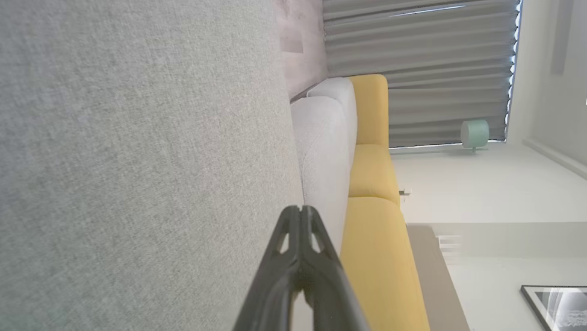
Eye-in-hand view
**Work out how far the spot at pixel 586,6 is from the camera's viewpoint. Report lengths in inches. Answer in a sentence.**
The spot at pixel 586,6 sits 96.6 inches from the camera.

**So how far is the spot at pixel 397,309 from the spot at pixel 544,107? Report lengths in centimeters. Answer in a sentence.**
The spot at pixel 397,309 and the spot at pixel 544,107 sit about 338.6 centimeters from each other.

